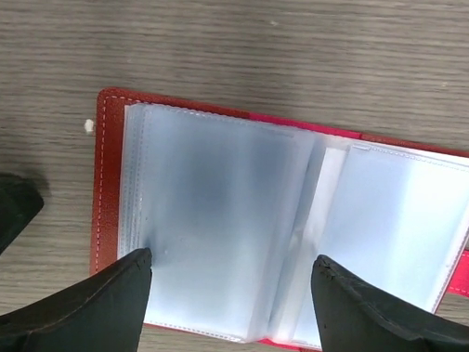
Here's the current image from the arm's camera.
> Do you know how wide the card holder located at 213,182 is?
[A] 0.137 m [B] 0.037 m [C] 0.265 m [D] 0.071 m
D
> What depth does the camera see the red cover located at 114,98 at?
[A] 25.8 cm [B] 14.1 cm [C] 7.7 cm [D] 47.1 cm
B
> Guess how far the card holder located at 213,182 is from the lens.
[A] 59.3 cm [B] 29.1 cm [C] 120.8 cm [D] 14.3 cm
D
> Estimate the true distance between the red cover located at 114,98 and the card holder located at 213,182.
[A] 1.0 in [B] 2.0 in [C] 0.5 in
B
